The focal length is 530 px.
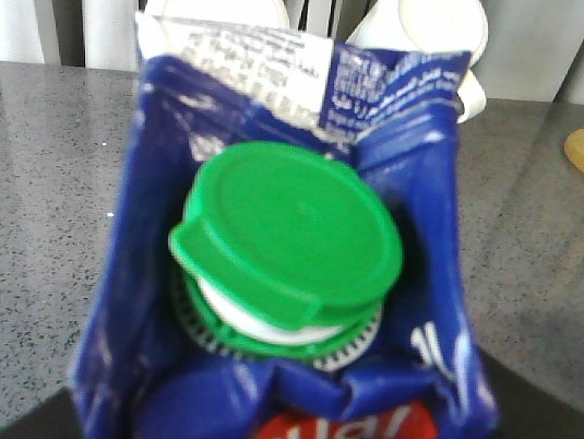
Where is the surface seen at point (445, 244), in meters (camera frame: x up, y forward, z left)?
(-0.003, 0.073, -0.021)

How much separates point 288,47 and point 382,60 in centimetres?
1.6

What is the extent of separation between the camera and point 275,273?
0.219ft

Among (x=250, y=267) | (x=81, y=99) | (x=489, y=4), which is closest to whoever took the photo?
(x=250, y=267)

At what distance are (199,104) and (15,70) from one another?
50.7cm

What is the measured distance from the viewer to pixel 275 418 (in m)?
0.070

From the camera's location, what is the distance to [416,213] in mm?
78

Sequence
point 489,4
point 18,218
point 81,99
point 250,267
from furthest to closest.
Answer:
point 489,4 > point 81,99 > point 18,218 > point 250,267

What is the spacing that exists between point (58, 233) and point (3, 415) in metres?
0.126

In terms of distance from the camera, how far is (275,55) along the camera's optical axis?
0.286 ft

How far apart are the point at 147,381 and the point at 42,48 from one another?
53.1cm

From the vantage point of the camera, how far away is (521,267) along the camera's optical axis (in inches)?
15.35

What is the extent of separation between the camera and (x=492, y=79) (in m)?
0.615

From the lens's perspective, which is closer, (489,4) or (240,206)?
(240,206)

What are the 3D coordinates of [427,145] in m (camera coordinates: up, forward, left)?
(0.011, 0.077, -0.020)

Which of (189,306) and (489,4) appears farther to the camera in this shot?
(489,4)

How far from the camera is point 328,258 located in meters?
0.070

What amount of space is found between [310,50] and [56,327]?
0.256 meters

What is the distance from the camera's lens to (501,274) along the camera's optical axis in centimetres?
38.0

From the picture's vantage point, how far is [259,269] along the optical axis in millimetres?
66

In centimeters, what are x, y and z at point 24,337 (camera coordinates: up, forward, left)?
(-6.1, 28.4, 13.8)

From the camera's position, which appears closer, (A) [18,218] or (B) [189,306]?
(B) [189,306]

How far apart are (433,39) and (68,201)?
266 mm
